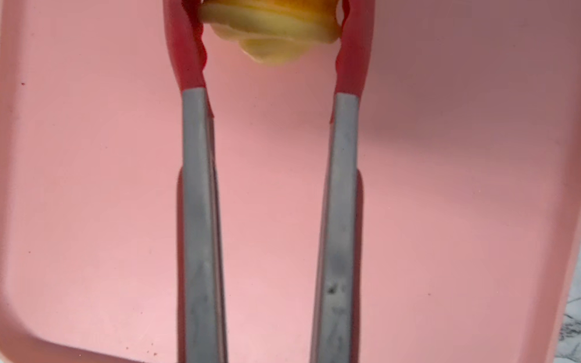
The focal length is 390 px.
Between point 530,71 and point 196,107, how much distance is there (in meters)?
0.15

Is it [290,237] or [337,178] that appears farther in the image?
[290,237]

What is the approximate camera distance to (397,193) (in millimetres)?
184

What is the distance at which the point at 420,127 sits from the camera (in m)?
0.18

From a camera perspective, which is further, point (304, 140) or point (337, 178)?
point (304, 140)

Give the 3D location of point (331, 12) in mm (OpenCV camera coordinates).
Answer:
(13, -53, 131)

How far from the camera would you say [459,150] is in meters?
0.18

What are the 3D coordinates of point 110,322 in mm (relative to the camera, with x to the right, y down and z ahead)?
(-92, 67, 196)

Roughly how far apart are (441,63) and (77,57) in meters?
0.17

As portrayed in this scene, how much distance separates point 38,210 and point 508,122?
228mm

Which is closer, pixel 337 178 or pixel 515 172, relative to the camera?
pixel 337 178

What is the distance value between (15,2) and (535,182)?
253mm

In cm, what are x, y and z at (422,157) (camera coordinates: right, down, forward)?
(5.9, -1.1, 18.2)

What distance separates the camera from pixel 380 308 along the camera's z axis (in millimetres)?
190

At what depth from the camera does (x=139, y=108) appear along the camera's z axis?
0.599 ft

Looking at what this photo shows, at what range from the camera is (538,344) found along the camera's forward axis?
183mm

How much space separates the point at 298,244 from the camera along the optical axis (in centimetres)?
18.8

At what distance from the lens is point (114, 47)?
0.18 meters

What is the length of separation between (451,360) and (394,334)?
29mm

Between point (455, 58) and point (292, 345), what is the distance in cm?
14.7

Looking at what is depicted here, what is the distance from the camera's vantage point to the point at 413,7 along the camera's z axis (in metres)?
0.17
